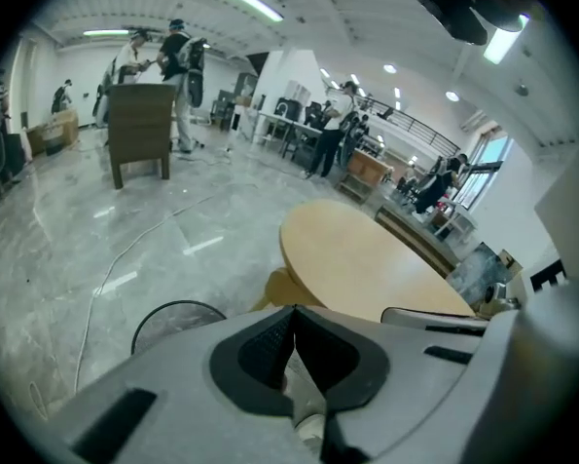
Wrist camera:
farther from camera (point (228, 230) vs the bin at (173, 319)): point (228, 230)
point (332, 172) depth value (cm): 265.6
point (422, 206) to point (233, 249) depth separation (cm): 149.6
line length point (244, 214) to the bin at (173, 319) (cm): 75.3
